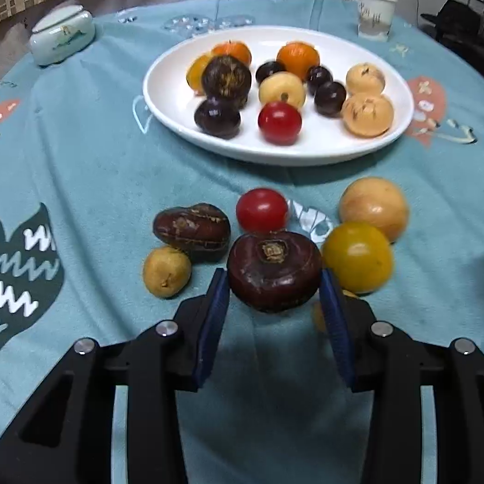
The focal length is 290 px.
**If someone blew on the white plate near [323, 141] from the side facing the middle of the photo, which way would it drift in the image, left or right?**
right

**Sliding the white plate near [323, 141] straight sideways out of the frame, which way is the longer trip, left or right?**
left

